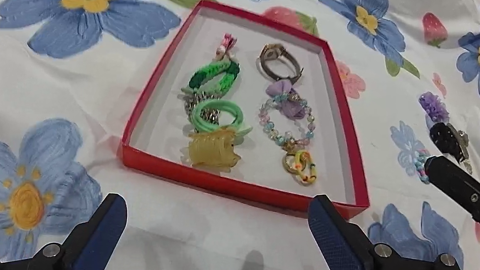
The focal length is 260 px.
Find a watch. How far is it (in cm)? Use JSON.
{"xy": [276, 60], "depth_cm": 34.3}
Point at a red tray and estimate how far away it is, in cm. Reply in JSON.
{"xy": [343, 121], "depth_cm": 27.4}
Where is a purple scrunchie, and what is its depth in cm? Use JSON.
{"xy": [433, 104], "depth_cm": 40.4}
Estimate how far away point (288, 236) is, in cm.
17.2
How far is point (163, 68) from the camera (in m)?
0.250
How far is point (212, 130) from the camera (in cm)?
20.1
